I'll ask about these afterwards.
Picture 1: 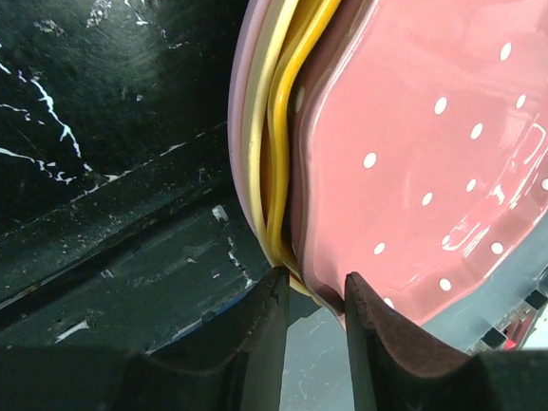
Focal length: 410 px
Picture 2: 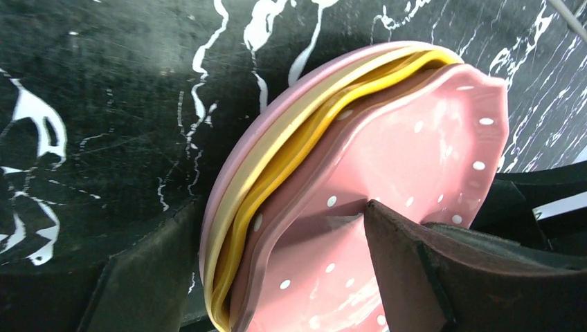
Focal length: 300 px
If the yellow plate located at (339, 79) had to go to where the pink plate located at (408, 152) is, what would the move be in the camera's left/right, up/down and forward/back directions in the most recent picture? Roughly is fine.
right by 4 cm / down by 2 cm / forward by 5 cm
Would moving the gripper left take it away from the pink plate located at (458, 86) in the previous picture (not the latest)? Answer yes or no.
yes
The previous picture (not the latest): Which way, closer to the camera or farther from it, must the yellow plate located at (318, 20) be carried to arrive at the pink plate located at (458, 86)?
farther
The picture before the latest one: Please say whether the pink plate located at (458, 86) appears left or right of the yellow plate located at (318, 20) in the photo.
right
